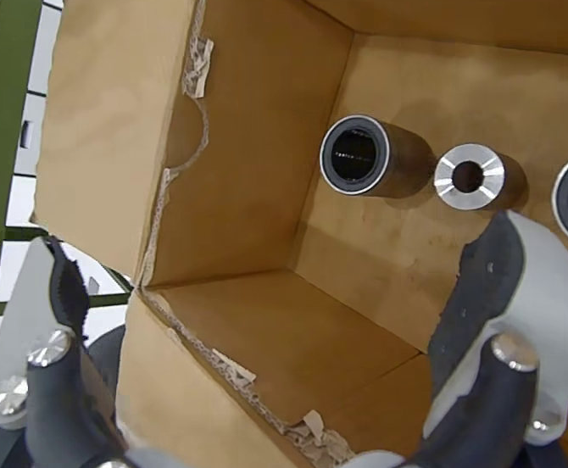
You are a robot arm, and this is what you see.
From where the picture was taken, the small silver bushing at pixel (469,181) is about 24 cm away.
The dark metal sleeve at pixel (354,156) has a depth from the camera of 28 cm.
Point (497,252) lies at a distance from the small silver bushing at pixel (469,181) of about 16 cm.
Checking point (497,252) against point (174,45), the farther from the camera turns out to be point (174,45).
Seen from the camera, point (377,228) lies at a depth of 32 cm.
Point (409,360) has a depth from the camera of 29 cm.
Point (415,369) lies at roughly 28 cm from the camera.
